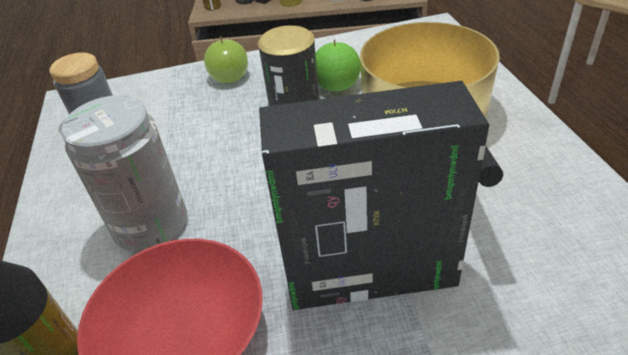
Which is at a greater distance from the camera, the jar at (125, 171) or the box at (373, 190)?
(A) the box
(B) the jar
B
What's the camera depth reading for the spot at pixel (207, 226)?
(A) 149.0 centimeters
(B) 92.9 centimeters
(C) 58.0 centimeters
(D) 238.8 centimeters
C
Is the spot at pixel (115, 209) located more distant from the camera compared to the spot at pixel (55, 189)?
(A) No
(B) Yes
A
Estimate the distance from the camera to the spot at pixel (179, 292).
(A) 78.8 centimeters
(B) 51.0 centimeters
B
